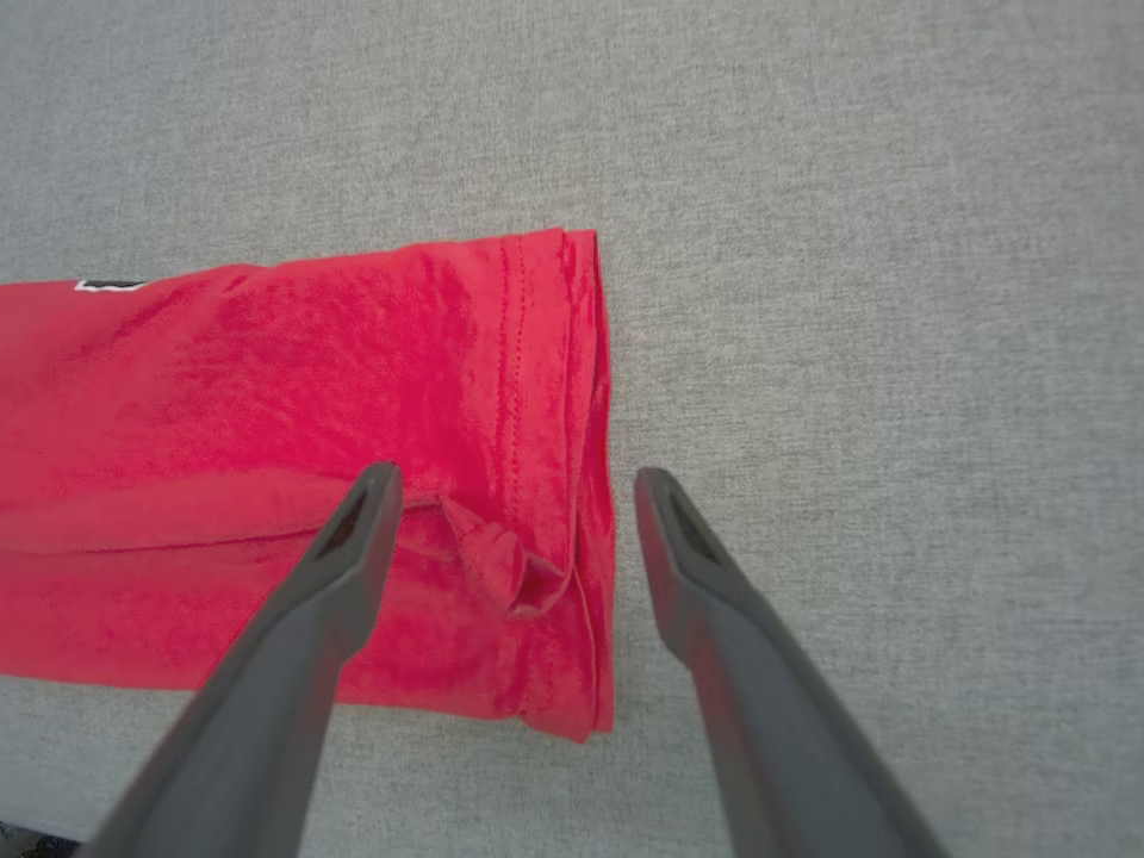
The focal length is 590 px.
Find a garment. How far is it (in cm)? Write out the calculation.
Position in the image: (63, 454)
Edge pixels: (173, 278), (173, 686)
Span in pixels = 686 − 278 = 408 px
True span ≈ 13.0 cm
Depth = focal length × true span ÷ span in pixels = 590 × 13.0 ÷ 408 = 18.8 cm
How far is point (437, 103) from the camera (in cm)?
19.6
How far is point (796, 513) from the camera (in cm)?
15.2
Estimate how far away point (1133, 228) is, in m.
0.14
